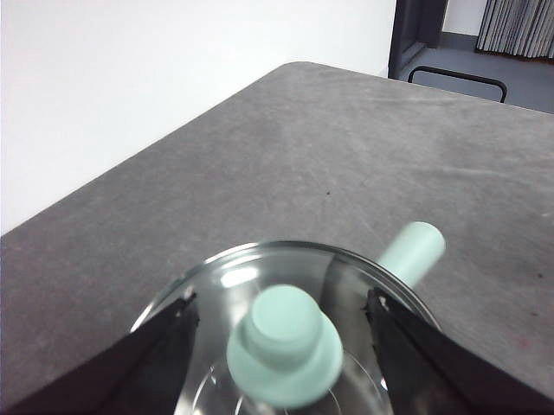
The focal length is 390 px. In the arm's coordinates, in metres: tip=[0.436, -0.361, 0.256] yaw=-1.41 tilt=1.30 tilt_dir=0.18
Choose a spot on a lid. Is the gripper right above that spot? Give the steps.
Lid: at (338, 277)
Where the gripper would land: (299, 395)
Offset right in the picture ≈ 0.023 m
Offset up in the picture ≈ 0.073 m
Picture right, in the arm's axes = (cos(yaw), sin(yaw)) = (cos(-1.41), sin(-1.41)) = (0.160, -0.987)
Picture up, in the arm's axes = (-sin(yaw), cos(yaw)) = (0.987, 0.160)
Move = offset right × picture right + offset up × picture up = 0.023 × (0.160, -0.987) + 0.073 × (0.987, 0.160) = (0.076, -0.011) m
New position = tip + move = (0.436, -0.361) + (0.076, -0.011) = (0.512, -0.372) m
Length of the move = √(0.076² + (-0.011)²) = 0.077 m
Lined up (within 0.02 m)? 0.077 ≥ 0.02, so no
